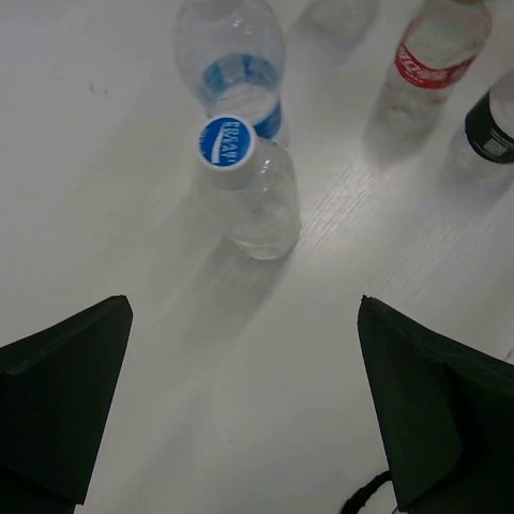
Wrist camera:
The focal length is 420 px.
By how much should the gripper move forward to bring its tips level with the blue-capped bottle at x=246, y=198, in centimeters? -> I'd say 8.6 centimeters.
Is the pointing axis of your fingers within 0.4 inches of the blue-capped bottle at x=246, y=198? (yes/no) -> No
